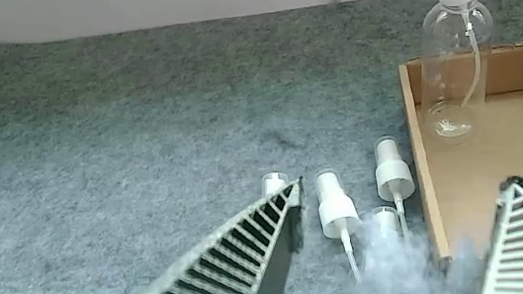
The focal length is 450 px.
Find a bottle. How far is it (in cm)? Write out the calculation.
Position in the image: (459, 24)
Opposite edges: (424, 28), (492, 30)
Size in pixels = √((492 − 424)² + (30 − 28)²) = 68 px
True size ≈ 3.8 cm
Depth = focal length × true size / size in pixels = 450 × 3.8 / 68 = 25.1 cm
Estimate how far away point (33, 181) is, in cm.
35.9
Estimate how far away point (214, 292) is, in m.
0.090
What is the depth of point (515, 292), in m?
0.083
